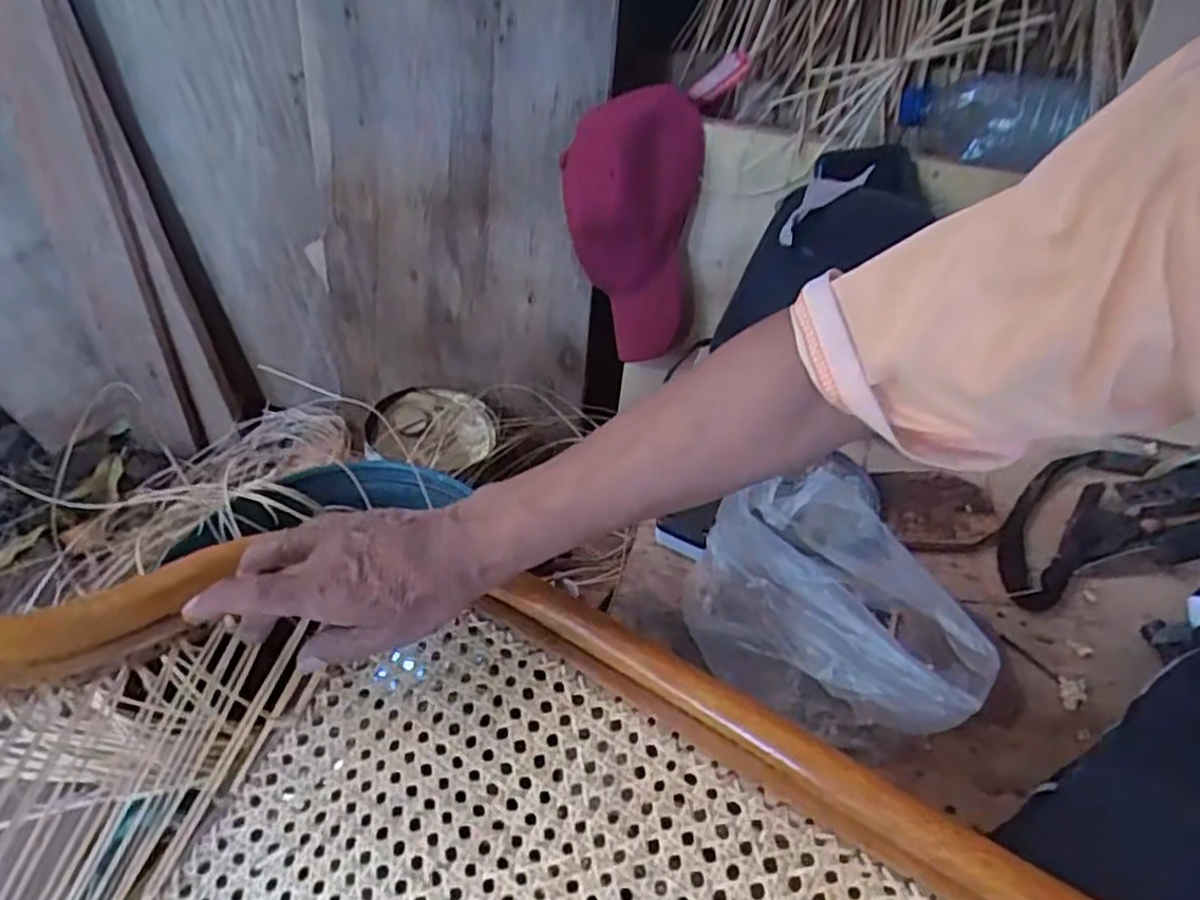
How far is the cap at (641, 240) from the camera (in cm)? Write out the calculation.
Endpoints: (633, 89), (631, 363)
Real span ≈ 29.5 cm
Span in the image = √((633 − 631)² + (363 − 89)²) = 274 px
Focal length ≈ 730 px
Depth = focal length × real span ÷ span in the image = 730 × 29.5 ÷ 274 = 78.6 cm
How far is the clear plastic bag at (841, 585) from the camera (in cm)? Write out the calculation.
Endpoints: (746, 487), (929, 736)
Real span ≈ 20.6 cm
Span in the image = √((929 − 746)² + (736 − 487)²) = 309 px
Depth = focal length × real span ÷ span in the image = 730 × 20.6 ÷ 309 = 48.7 cm
